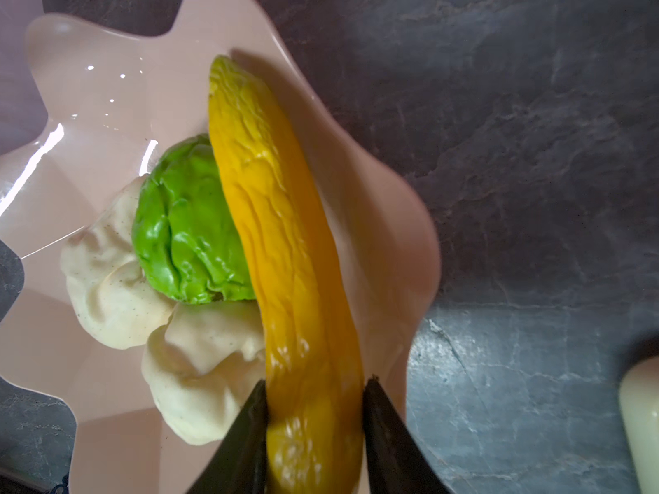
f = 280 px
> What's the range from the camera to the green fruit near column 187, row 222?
9.6 cm.
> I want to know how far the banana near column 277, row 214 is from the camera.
8.0 cm.
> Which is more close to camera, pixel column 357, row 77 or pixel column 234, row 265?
Pixel column 234, row 265.
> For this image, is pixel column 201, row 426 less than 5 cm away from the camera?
No.
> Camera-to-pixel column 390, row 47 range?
13.6 cm.
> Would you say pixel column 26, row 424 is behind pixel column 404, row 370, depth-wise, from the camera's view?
Yes.
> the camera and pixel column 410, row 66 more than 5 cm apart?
Yes.
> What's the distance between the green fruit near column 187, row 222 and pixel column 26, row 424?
39.3 cm.
